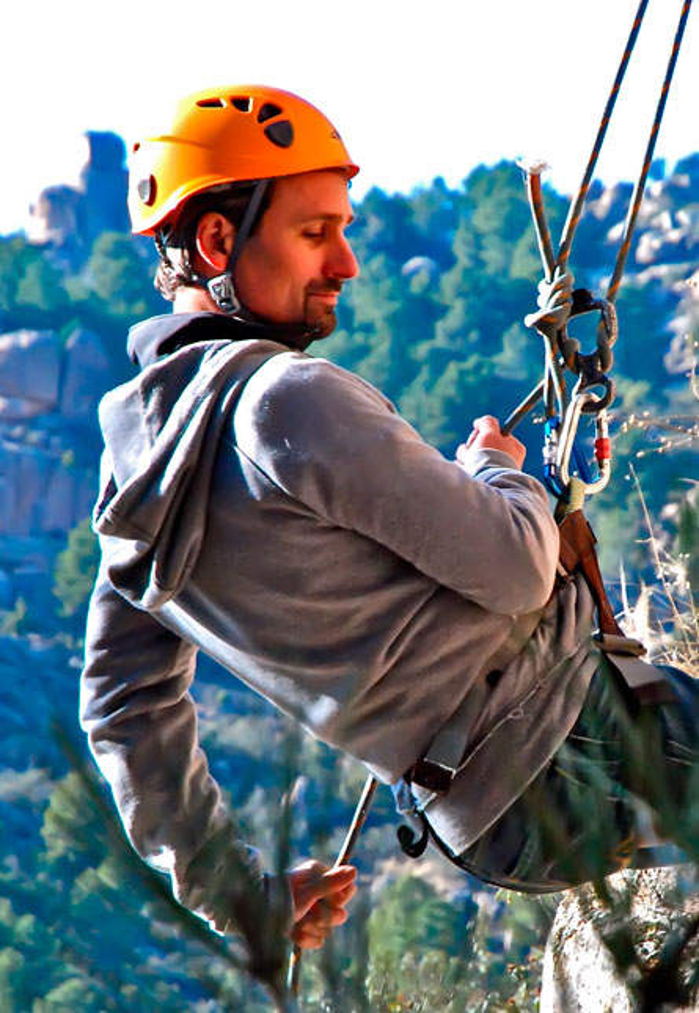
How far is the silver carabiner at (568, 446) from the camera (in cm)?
703.5
